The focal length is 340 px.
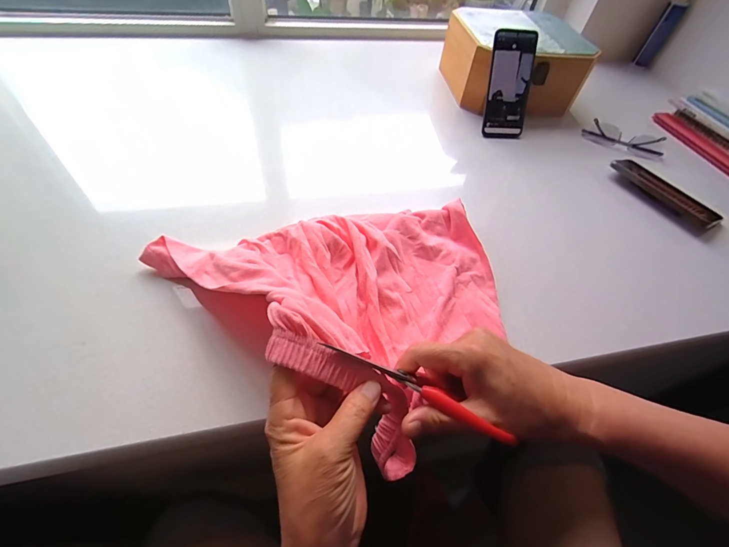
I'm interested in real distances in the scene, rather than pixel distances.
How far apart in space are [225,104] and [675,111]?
1.15m

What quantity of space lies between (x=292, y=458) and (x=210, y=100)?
3.708ft

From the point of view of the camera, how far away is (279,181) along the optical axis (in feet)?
3.98

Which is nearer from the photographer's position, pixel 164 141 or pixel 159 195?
pixel 164 141

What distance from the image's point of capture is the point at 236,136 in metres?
1.12

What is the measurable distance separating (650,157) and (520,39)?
34.7 centimetres

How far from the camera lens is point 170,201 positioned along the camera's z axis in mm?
1250

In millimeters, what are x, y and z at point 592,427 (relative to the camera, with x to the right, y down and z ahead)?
(158, 106, 234)

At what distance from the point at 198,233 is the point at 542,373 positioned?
135.4 centimetres

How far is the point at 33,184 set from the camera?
94.5cm

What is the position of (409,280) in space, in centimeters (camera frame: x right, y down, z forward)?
(5.1, 0.8, 38.5)

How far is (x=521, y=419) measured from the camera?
0.770 feet

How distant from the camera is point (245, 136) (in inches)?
43.84

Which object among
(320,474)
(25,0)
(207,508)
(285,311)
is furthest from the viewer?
(25,0)

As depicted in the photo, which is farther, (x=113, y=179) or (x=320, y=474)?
(x=113, y=179)

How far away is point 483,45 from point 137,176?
1149 millimetres

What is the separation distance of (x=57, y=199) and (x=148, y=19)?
59.0cm

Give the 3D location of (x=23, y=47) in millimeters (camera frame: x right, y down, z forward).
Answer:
(-834, -553, 831)

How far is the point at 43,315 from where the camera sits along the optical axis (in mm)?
942

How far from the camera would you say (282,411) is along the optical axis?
0.743ft

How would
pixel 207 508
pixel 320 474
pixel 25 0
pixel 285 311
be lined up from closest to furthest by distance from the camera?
pixel 320 474 < pixel 285 311 < pixel 207 508 < pixel 25 0

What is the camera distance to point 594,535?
445mm

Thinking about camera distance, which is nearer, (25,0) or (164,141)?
(25,0)
